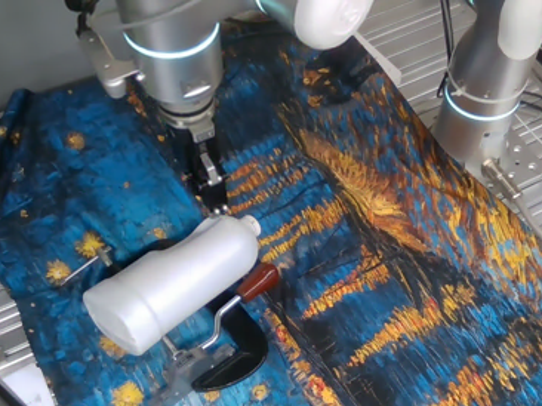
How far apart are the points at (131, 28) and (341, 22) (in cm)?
21.2
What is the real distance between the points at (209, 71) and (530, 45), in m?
0.494
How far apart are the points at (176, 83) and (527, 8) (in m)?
0.482
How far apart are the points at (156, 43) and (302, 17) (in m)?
0.156
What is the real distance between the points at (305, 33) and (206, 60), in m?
0.129
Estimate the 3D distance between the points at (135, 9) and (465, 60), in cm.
55.5
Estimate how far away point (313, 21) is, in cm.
65.0
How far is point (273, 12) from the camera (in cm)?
68.1
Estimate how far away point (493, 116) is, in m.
1.102
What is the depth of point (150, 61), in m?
0.723
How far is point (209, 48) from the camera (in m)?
0.739
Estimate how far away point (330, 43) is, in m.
0.687
